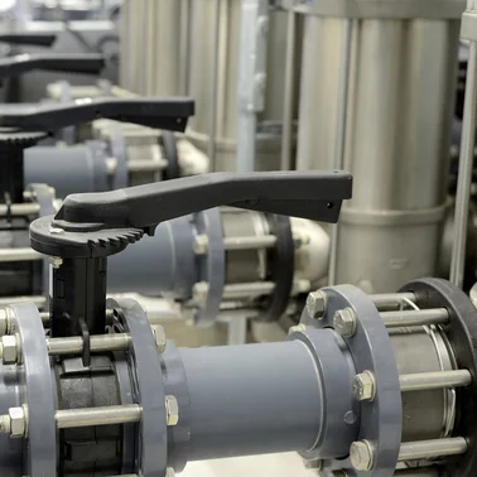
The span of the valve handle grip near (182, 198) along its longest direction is 0.3 meters.
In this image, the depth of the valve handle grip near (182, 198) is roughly 1.5 meters.
